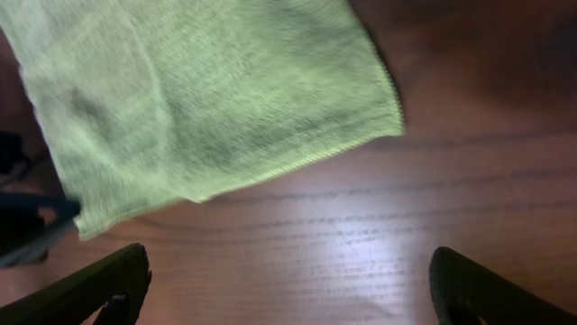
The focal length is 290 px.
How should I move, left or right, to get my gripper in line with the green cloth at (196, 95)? left
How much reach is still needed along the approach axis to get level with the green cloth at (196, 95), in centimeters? 14.7
